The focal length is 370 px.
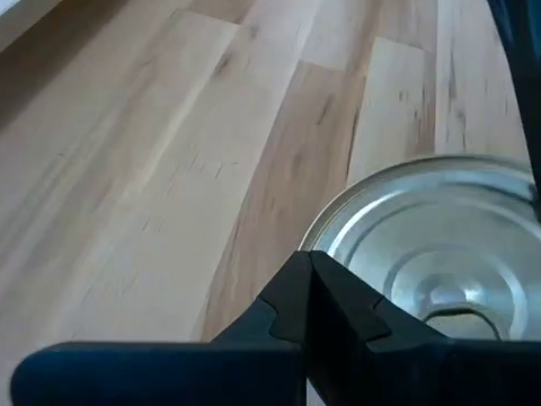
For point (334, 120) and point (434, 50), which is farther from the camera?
point (434, 50)

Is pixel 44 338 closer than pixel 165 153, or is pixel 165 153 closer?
pixel 44 338

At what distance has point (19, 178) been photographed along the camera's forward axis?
0.483ft

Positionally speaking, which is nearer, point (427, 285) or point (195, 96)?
point (427, 285)

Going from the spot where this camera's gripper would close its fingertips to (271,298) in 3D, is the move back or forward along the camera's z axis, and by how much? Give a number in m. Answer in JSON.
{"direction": "back", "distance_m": 0.035}

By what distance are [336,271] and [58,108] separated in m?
0.150

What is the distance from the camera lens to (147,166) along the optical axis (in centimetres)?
15.7

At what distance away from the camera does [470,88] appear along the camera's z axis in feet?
0.683

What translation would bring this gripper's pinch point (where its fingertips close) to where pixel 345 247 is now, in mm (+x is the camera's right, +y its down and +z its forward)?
(14, -4, 18)

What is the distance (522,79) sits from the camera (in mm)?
99

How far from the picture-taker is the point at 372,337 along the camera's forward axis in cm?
5.9

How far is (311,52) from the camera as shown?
20.8cm

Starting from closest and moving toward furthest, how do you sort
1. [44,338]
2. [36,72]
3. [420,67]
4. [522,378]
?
[522,378] → [44,338] → [36,72] → [420,67]

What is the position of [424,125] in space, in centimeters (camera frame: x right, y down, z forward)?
(8.0, -4.0, 18.8)

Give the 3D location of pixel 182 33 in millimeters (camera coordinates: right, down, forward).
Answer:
(-49, -94, 204)

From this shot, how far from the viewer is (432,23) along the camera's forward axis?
239mm

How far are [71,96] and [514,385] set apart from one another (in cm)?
19.2

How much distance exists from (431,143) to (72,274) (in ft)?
0.556

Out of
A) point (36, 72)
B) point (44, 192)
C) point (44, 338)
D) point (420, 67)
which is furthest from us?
point (420, 67)

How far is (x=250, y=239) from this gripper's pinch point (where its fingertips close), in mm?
41

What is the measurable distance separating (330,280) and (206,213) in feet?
0.254

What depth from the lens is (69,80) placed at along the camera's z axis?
6.95 inches

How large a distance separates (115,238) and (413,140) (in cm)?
14.4

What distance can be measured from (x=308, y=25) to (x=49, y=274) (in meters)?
0.191

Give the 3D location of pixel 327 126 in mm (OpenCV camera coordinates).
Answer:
(28, -38, 180)

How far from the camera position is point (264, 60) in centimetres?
20.0

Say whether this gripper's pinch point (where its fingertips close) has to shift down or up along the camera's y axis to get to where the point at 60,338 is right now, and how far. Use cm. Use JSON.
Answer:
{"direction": "down", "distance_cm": 2.4}
